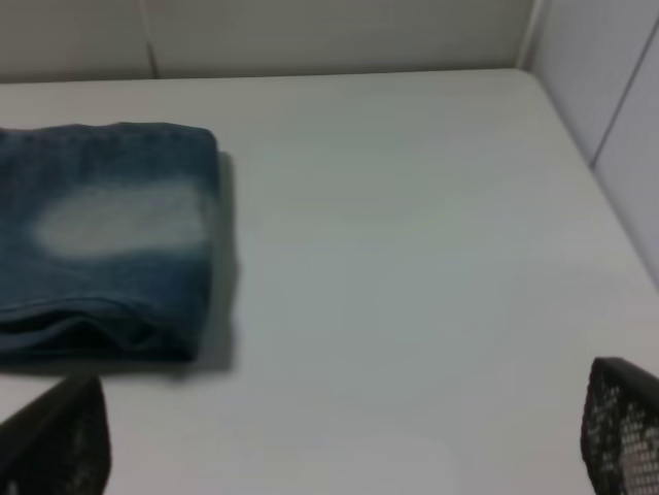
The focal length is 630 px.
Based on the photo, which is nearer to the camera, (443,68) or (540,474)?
(540,474)

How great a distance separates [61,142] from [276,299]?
0.235m

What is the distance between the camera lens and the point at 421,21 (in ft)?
2.172

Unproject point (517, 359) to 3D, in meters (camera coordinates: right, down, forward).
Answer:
(0.127, 0.077, 0.434)

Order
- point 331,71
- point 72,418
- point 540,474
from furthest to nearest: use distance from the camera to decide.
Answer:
1. point 331,71
2. point 540,474
3. point 72,418

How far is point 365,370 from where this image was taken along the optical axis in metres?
0.423

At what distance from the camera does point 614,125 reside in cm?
55.6

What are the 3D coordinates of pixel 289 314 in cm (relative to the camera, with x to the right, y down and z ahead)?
(-3.2, 4.8, 45.4)

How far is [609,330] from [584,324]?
0.017 m

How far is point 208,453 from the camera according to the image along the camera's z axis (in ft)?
1.243

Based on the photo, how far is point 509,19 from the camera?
2.209 feet

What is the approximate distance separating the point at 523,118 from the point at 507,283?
227 mm

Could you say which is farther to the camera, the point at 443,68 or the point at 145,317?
the point at 443,68

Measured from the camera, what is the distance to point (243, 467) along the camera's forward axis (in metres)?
0.374

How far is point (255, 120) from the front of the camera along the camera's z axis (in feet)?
2.012

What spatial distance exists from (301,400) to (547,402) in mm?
160

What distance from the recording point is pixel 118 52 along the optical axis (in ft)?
2.122

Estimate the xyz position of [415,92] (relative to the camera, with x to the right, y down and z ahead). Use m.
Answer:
(0.086, -0.163, 0.659)

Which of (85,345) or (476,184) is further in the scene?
(476,184)

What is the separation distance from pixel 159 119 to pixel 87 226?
0.576 ft

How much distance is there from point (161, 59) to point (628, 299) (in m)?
0.500

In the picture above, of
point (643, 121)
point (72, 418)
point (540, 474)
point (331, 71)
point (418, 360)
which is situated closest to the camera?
point (72, 418)

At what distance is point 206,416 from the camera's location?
395 mm
